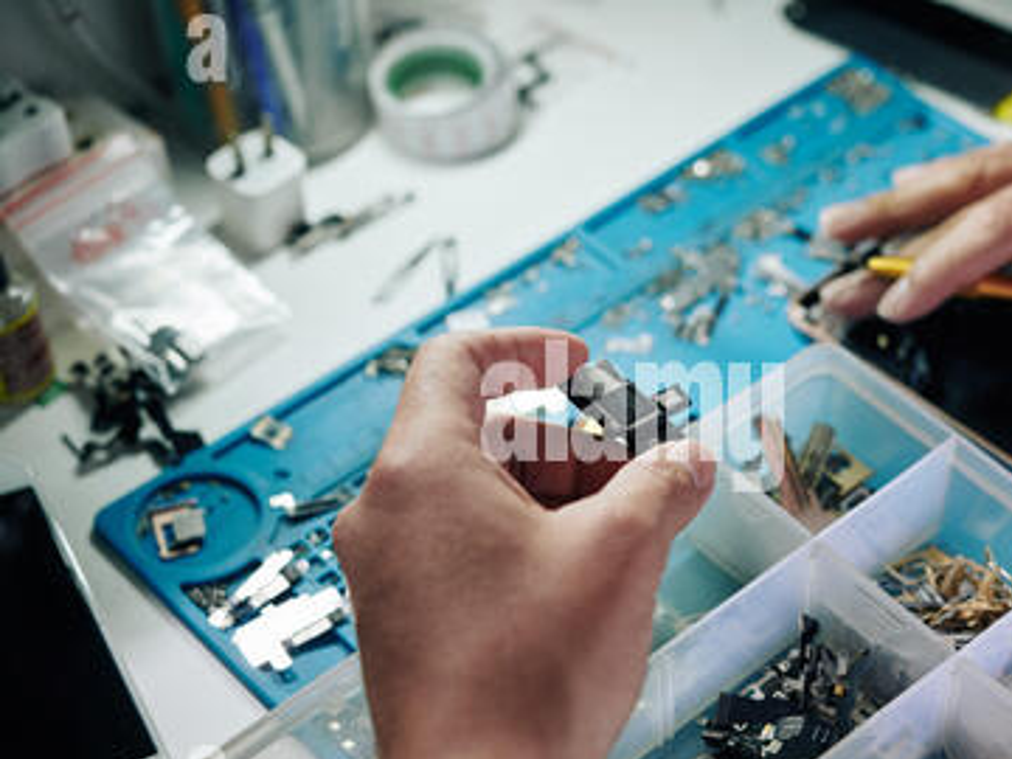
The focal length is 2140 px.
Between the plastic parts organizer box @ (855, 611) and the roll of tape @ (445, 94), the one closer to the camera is the plastic parts organizer box.
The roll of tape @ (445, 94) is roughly 5 centimetres across.
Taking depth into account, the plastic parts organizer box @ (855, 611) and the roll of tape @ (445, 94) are 25 centimetres apart.
